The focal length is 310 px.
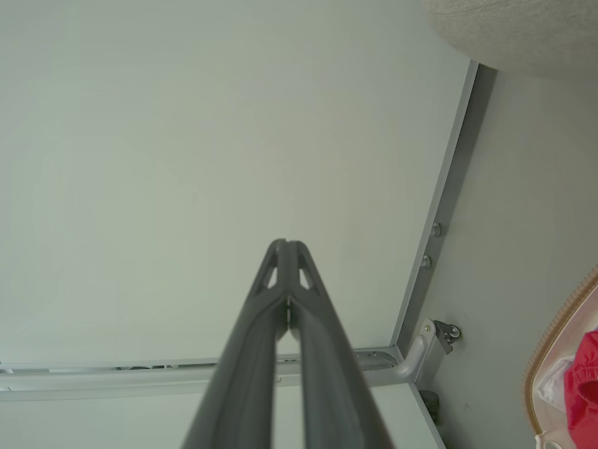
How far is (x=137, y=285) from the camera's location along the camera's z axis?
717 mm

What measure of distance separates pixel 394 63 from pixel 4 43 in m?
0.688

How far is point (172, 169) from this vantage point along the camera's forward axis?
23.96 inches

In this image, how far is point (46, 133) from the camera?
1.746ft

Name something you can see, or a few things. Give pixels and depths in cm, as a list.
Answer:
- basket (571,299): 34.3 cm

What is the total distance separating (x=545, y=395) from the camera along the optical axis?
0.387 metres

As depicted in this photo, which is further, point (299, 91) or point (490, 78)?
point (490, 78)

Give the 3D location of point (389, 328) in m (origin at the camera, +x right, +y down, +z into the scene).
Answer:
(0.269, 0.309, 0.924)

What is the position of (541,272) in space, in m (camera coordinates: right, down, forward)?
(0.421, 0.084, 0.548)

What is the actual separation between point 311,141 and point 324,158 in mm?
46

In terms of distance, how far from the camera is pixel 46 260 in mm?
647

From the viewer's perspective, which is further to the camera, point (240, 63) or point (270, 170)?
point (270, 170)

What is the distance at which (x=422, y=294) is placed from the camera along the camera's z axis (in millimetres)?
918

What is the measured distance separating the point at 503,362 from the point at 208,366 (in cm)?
71.1

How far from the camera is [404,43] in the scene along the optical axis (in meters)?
0.565

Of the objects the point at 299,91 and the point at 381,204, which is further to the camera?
the point at 381,204

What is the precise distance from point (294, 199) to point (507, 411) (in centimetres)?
60.4

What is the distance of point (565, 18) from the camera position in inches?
7.01
